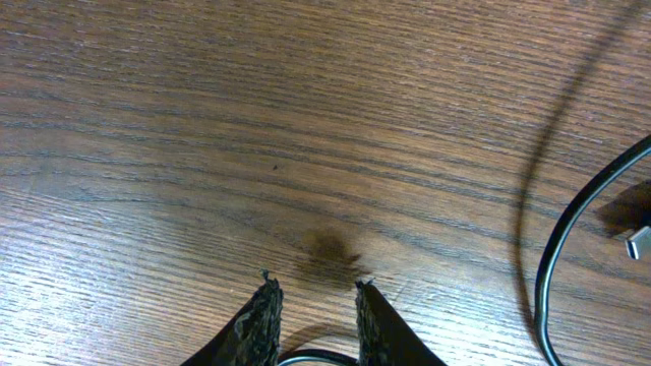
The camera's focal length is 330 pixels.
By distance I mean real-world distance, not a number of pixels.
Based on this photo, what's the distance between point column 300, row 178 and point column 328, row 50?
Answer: 0.039 meters.
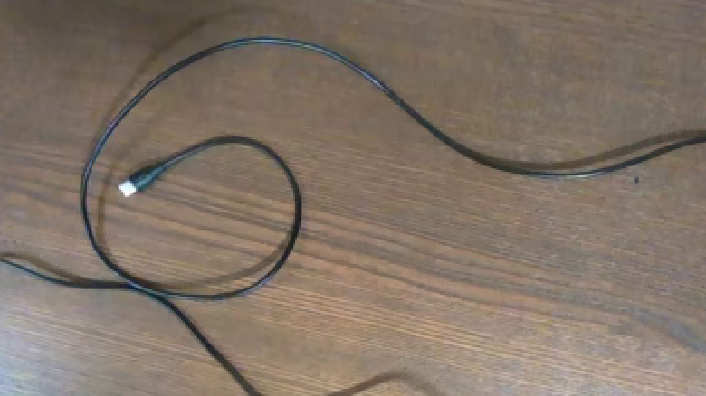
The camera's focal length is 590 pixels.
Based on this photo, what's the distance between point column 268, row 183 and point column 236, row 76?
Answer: 0.071 meters.
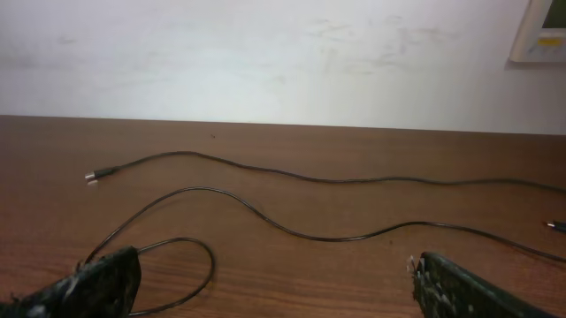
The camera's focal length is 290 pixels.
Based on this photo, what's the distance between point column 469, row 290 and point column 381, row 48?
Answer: 0.538 meters.
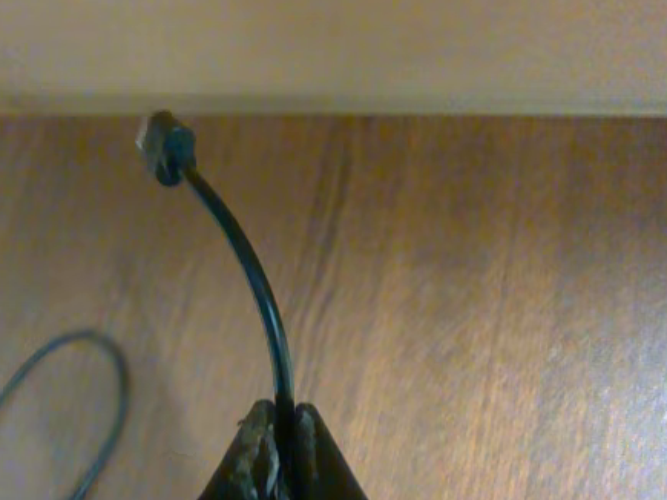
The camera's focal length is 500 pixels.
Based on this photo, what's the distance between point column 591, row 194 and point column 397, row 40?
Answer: 0.115 meters.
